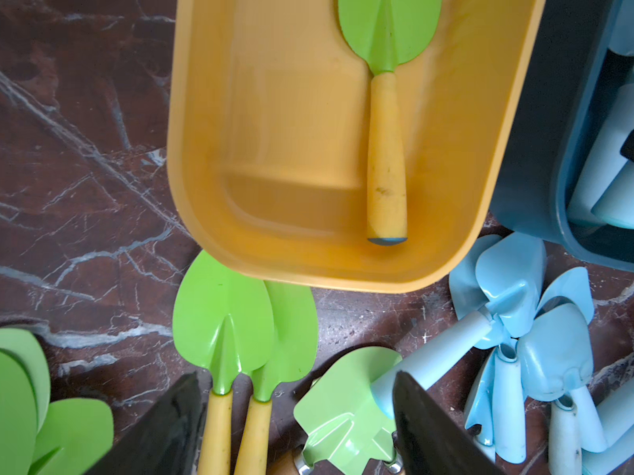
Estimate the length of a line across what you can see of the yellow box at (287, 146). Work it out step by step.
Physical size ~ 16.7 cm
Opposite edges: (167, 146), (505, 146)
Apparent size = 505 - 167 = 338 px
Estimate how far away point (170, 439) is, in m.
0.075
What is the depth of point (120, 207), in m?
0.171
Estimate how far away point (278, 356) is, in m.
0.199
